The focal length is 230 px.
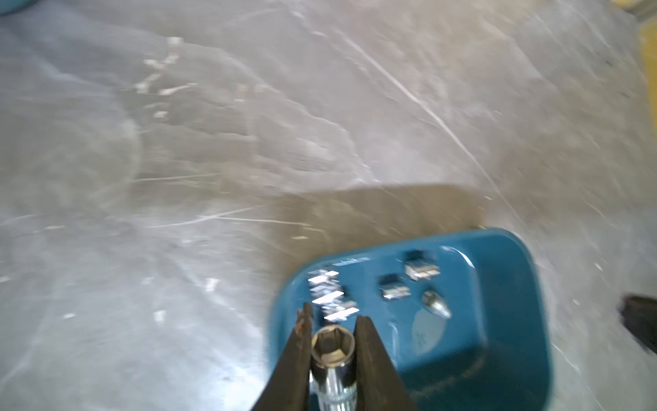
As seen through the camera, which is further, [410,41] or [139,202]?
[410,41]

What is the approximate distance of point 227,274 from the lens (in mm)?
203

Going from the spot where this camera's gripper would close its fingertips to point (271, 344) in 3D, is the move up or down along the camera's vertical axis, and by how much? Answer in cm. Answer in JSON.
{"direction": "down", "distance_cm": 3.8}

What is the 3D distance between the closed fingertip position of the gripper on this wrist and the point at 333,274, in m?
0.115

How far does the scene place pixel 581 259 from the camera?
31.4 centimetres

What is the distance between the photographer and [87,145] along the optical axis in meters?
0.188

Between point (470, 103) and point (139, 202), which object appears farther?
point (470, 103)

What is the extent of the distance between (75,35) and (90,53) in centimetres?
1.8

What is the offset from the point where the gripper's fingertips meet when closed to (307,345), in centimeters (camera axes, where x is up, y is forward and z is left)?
(0.5, -1.9, 0.7)

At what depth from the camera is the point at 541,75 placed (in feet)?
1.111

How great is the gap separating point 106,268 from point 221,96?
0.166 m

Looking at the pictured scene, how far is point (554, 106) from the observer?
13.29 inches

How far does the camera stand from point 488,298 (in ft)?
0.831

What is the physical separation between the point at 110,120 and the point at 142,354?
18.2cm

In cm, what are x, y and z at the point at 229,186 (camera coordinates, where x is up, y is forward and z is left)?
(1.1, 21.2, 9.2)

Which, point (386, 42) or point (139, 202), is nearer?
point (139, 202)

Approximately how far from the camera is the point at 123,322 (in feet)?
0.593

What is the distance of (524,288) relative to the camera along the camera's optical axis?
0.219m

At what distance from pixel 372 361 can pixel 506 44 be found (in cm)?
43.5

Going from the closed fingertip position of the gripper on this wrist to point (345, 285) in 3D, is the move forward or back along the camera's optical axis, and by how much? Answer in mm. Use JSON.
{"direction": "forward", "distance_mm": 129}

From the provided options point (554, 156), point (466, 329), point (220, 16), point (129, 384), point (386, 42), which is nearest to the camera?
point (129, 384)

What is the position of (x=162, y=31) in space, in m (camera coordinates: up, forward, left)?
(0.146, 0.212, 0.155)

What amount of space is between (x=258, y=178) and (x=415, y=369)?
0.784ft

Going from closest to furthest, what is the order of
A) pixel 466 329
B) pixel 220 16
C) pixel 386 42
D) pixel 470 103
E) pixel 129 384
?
1. pixel 129 384
2. pixel 220 16
3. pixel 466 329
4. pixel 386 42
5. pixel 470 103

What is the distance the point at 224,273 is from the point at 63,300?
0.113 metres

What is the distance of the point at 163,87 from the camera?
20.7cm

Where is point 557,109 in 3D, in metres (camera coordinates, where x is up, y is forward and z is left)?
(0.124, 0.338, -0.337)
